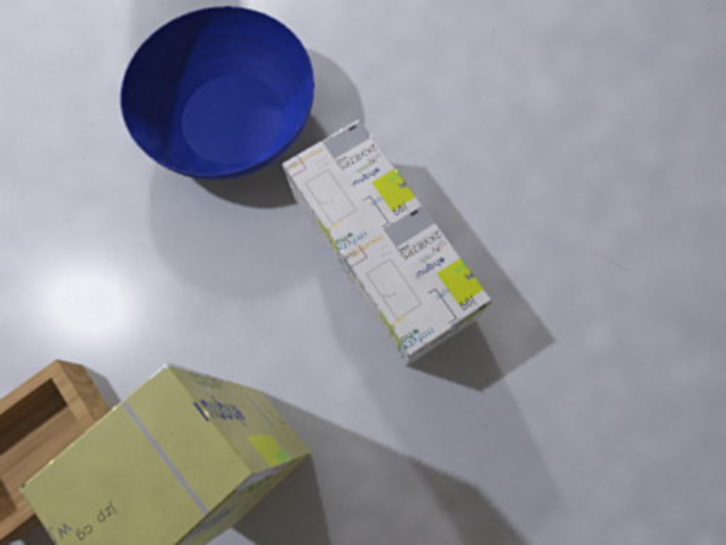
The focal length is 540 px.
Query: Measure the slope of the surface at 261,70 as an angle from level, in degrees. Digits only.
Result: 37
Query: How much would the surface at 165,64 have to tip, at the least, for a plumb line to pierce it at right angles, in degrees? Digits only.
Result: 54
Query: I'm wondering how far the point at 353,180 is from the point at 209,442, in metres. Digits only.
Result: 0.166
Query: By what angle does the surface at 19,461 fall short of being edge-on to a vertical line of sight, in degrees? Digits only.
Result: 90
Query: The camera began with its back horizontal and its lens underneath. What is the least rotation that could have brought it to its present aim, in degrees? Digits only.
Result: 16
